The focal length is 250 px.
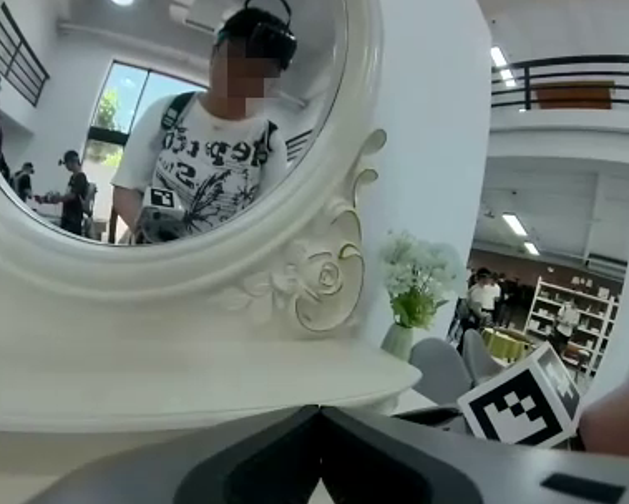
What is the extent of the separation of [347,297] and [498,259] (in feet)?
18.407

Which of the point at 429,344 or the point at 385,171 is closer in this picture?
the point at 385,171

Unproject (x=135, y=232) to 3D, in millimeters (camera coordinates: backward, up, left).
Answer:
(-225, 23, 180)

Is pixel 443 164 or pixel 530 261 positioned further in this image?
pixel 530 261

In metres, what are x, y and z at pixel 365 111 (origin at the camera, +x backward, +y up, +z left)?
(-0.329, 0.196, -0.069)

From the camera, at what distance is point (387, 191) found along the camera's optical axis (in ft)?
1.419

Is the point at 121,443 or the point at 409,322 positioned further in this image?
the point at 409,322

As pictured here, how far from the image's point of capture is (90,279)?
0.599ft

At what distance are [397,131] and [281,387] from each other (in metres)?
0.445

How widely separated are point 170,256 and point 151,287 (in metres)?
0.035

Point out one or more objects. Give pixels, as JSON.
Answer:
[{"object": "oval mirror", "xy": [163, 78]}]

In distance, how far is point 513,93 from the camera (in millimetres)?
2384

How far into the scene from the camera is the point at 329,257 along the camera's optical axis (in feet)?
1.083

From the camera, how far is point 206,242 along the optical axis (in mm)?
244

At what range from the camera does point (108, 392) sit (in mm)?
147

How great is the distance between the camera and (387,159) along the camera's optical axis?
42.0 centimetres

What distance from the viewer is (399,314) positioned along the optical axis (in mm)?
400

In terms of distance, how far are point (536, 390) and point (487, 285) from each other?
3.752 metres
